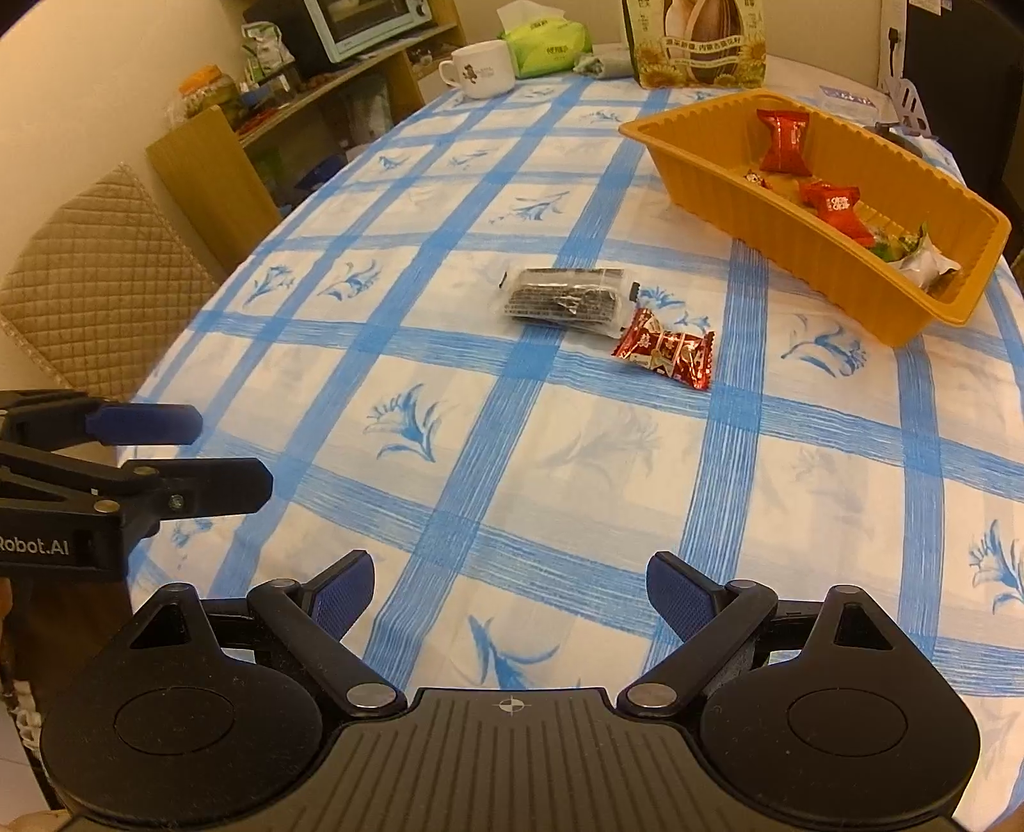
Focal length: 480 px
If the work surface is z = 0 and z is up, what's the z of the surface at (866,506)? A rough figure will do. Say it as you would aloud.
Zero centimetres.

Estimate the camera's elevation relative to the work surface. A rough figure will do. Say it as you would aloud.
Twenty-one centimetres.

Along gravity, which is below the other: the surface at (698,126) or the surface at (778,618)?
The surface at (698,126).

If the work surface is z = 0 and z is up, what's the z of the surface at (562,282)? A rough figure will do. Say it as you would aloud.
Two centimetres.

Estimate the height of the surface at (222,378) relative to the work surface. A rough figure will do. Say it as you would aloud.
Zero centimetres.

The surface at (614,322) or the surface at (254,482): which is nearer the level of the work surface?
The surface at (614,322).

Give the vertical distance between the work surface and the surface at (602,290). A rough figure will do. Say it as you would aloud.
Two centimetres.

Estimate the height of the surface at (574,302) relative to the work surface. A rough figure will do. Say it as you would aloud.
Two centimetres.

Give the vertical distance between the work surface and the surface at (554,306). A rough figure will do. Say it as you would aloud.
Two centimetres.

